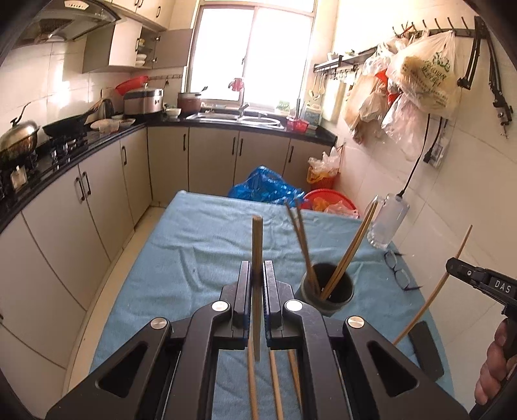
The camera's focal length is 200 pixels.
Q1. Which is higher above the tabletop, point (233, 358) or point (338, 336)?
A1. point (338, 336)

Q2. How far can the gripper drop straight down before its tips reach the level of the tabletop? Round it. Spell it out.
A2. twenty-one centimetres

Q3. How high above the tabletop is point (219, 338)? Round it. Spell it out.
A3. twenty-three centimetres

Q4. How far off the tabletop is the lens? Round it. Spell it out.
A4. thirty-one centimetres

